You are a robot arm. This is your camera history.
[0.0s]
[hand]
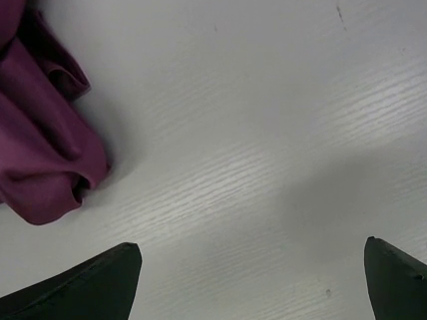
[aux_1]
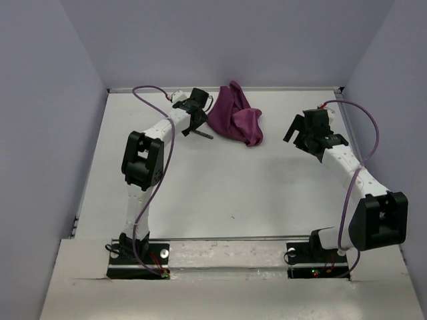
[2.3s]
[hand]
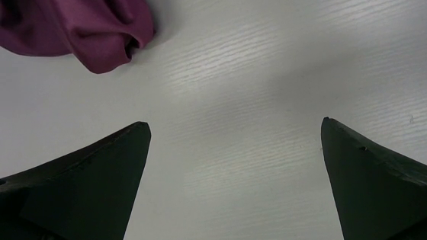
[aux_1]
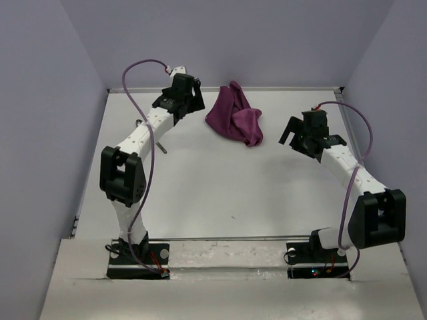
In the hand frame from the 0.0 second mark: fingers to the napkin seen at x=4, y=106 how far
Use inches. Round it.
7 inches.
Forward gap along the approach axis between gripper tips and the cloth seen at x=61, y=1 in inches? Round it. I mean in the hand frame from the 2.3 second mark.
4 inches.
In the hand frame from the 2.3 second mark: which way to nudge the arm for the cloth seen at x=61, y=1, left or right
Left.
